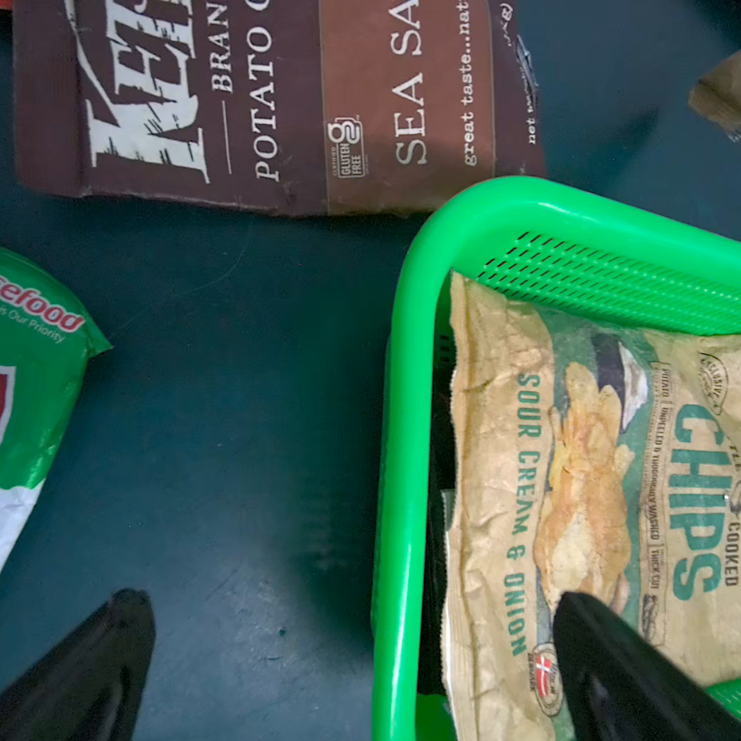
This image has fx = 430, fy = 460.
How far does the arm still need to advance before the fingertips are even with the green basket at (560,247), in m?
0.152 meters

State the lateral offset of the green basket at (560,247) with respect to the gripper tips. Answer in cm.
right by 10.1 centimeters

